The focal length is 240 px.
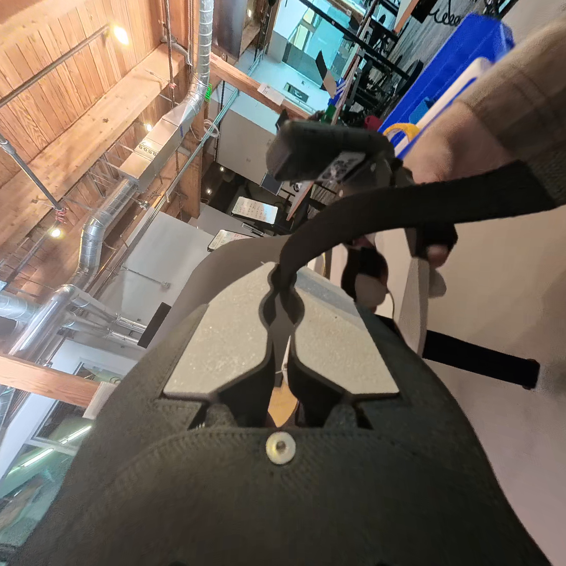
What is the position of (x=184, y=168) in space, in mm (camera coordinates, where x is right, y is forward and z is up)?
(-2033, 4911, 2368)

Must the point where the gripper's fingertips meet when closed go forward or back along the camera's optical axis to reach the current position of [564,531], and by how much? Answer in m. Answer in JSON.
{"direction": "forward", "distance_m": 0.025}

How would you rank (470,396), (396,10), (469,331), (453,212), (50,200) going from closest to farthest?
(453,212)
(470,396)
(469,331)
(50,200)
(396,10)

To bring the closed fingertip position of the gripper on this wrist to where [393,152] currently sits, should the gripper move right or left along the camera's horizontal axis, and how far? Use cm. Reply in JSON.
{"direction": "right", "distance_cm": 9.9}

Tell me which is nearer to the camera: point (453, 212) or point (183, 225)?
point (453, 212)

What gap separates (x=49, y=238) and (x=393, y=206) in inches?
176.67

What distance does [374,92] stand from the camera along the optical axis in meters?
3.79

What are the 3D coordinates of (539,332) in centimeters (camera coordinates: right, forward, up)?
(24.3, 22.5, -4.7)

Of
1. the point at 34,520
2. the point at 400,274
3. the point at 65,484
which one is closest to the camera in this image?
the point at 65,484

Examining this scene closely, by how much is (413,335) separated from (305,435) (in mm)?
128

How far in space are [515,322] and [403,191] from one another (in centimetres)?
27.4

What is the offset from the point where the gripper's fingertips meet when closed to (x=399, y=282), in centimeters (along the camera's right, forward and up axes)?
(7.8, 1.8, -1.0)

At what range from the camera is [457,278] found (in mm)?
331

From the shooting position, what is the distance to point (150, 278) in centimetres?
432.5

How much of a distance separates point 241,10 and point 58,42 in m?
2.45

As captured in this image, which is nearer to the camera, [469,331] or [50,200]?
[469,331]

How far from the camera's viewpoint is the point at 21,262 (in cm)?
229.0

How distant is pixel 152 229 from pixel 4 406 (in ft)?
10.44

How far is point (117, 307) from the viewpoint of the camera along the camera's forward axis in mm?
4014

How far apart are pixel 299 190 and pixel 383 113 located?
1.97m

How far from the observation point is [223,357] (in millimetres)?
73

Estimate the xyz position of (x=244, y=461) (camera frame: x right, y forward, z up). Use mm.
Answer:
(-8, 47, -35)

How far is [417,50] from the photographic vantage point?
3273 millimetres

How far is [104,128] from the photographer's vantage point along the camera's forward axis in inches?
114.26

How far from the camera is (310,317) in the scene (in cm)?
8.7

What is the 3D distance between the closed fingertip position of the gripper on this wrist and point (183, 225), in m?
5.27

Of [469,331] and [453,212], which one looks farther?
[469,331]
